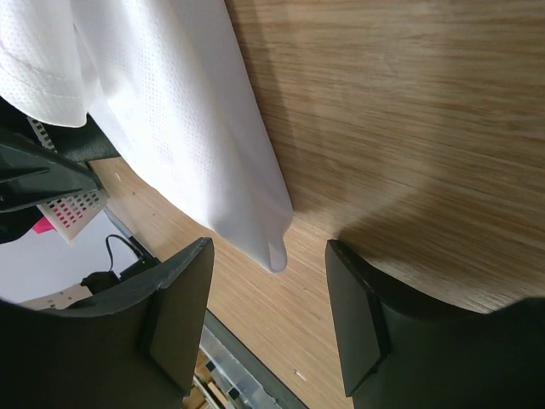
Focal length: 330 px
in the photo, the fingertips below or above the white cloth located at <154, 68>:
below
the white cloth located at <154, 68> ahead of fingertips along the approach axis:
2.3 cm
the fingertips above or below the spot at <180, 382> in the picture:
above
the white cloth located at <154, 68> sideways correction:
left 3.7 cm
